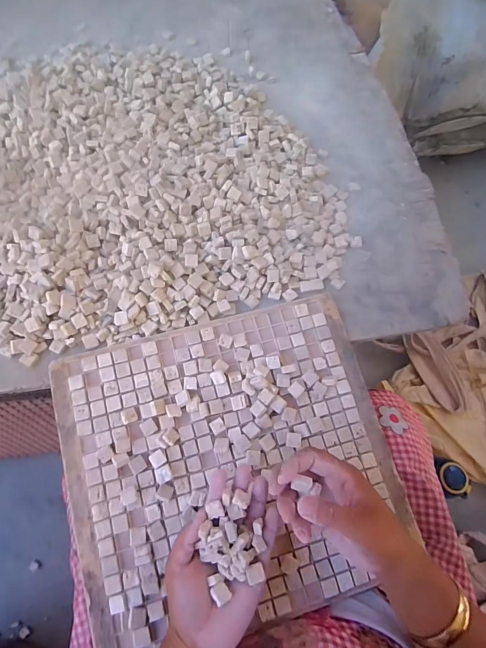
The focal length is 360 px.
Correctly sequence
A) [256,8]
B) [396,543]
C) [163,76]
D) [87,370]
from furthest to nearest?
[256,8]
[163,76]
[87,370]
[396,543]

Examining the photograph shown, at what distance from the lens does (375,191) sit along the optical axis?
1.819ft

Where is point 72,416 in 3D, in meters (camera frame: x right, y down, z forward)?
(-0.192, 0.105, 0.403)

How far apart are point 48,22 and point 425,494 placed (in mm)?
948

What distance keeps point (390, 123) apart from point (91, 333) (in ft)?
1.88

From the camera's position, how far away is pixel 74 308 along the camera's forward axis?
0.43m

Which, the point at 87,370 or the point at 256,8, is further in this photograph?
the point at 256,8

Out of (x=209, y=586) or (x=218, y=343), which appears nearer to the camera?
(x=209, y=586)

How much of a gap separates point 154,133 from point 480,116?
40.40 inches

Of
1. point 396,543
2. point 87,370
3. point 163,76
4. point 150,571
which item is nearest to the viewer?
point 396,543

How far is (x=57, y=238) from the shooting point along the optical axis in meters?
0.46

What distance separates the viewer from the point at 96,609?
34.7 centimetres

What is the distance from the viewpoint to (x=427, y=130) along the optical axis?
1068 millimetres

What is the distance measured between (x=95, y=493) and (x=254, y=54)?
748 millimetres

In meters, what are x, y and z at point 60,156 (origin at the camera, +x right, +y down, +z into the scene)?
(-0.252, -0.231, 0.507)

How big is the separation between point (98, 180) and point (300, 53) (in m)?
0.47

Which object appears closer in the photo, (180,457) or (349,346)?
(180,457)

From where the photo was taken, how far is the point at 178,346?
43.6cm

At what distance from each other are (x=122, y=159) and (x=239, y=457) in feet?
1.35

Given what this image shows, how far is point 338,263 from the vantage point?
483mm

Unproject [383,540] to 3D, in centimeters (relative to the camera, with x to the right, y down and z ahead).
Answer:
(11.2, 17.3, 28.1)

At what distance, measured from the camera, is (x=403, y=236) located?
520 mm

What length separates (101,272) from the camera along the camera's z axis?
0.45 m
